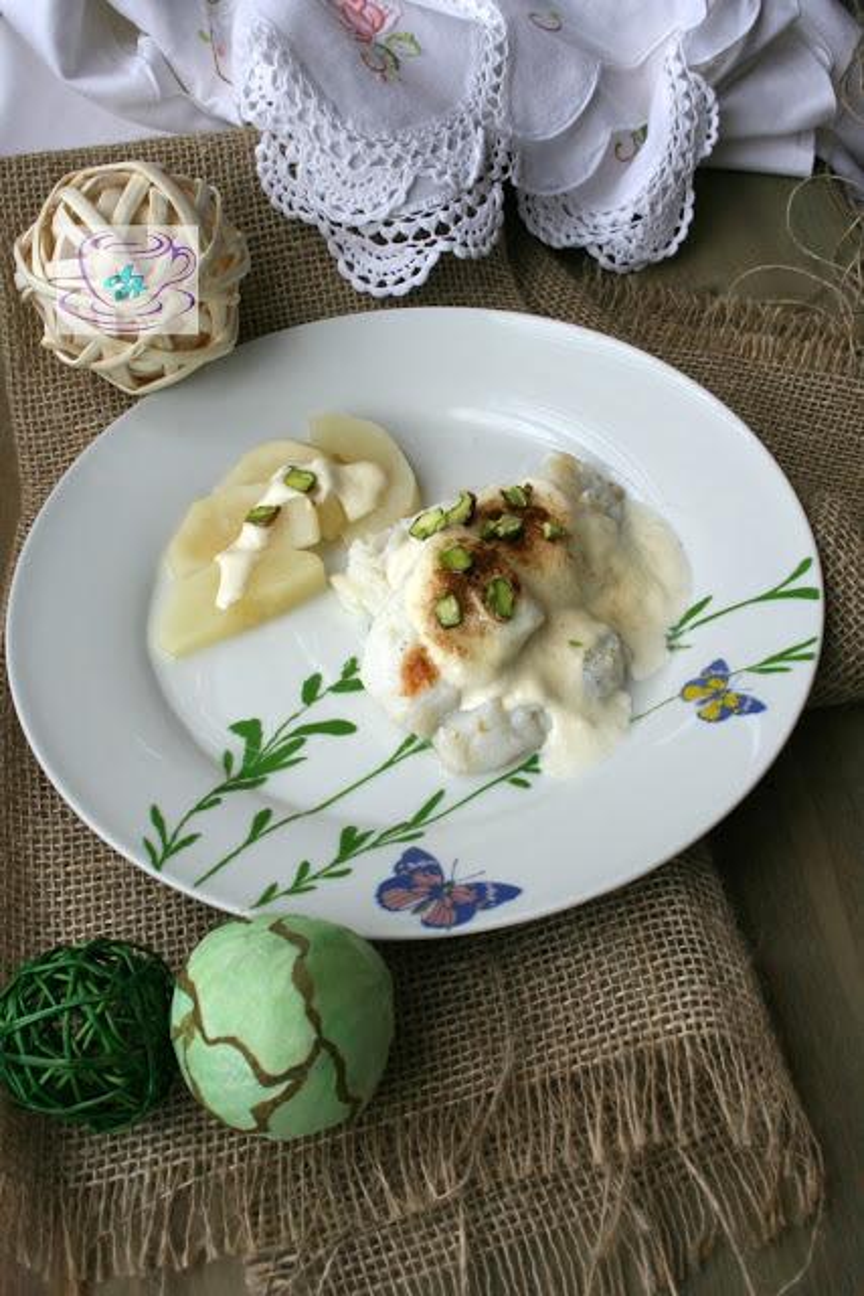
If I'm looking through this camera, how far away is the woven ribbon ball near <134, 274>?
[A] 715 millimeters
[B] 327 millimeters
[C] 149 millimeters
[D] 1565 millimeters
[A] 715 millimeters

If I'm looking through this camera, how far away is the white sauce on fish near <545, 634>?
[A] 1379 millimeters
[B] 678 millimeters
[B] 678 millimeters

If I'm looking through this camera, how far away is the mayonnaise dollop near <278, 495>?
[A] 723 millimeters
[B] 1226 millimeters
[A] 723 millimeters

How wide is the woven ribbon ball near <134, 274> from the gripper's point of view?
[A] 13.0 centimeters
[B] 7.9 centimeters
[B] 7.9 centimeters

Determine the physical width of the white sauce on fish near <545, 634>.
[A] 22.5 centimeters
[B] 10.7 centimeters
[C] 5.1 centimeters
[B] 10.7 centimeters

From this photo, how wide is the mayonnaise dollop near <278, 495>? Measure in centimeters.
3.0 centimeters

